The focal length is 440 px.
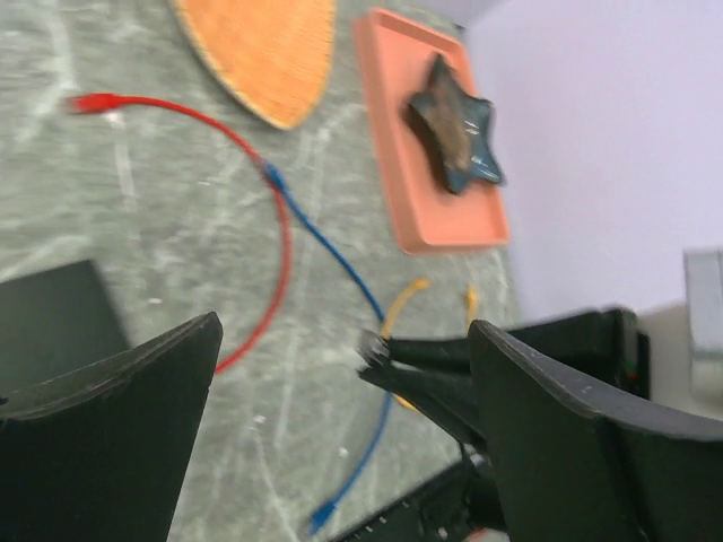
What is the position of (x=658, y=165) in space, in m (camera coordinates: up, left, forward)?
(0.158, -0.435, 0.638)

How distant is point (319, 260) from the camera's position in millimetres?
490

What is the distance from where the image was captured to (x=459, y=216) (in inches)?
26.16

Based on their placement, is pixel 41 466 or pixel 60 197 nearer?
pixel 41 466

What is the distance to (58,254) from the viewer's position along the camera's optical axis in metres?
0.327

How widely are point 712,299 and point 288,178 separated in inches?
16.18

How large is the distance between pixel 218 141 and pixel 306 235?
130mm

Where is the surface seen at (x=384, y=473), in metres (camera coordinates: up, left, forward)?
(-0.224, -0.028, 0.493)

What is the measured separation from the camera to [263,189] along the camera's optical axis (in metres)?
0.460

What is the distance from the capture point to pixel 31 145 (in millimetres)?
329

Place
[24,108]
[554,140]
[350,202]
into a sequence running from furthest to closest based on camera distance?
[554,140], [350,202], [24,108]

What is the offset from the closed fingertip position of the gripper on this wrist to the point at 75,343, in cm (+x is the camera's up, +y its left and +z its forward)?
(-3.1, 19.1, 15.4)

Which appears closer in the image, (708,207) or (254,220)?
(254,220)

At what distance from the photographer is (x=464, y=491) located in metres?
0.554

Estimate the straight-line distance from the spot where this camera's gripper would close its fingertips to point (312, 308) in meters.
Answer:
0.326

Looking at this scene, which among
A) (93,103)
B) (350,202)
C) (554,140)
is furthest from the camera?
(554,140)

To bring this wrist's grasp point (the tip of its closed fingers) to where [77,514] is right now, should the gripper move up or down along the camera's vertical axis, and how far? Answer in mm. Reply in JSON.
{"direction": "down", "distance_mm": 25}

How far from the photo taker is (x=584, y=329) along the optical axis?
0.187 m

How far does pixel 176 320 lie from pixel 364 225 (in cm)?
25.6

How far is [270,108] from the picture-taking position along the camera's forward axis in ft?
1.472

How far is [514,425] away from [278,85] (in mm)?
467

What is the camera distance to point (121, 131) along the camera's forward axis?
375mm

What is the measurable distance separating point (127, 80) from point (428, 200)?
390 mm

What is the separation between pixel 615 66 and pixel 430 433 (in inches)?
23.90

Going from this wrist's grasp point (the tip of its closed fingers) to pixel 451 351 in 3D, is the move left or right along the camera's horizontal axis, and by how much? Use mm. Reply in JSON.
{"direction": "right", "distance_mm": 51}

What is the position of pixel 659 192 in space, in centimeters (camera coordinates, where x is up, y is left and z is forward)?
(11.9, -43.8, 64.1)

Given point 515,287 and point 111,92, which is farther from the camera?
point 515,287
